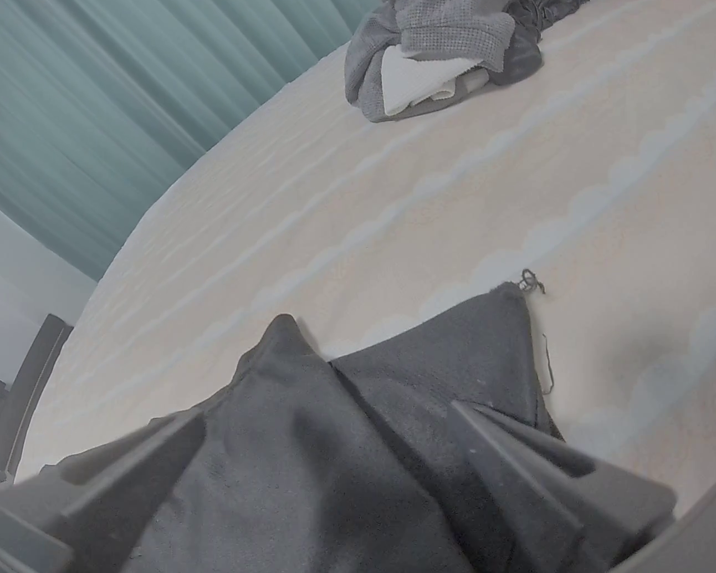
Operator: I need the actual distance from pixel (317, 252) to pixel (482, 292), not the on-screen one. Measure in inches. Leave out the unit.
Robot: 4.6
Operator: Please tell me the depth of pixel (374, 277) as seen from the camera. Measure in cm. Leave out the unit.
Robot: 15.9
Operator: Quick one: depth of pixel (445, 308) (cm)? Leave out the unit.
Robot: 12.7
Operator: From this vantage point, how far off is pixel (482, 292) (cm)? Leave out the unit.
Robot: 12.2
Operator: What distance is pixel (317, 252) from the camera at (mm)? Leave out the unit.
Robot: 200
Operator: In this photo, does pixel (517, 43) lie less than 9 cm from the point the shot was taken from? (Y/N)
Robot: N
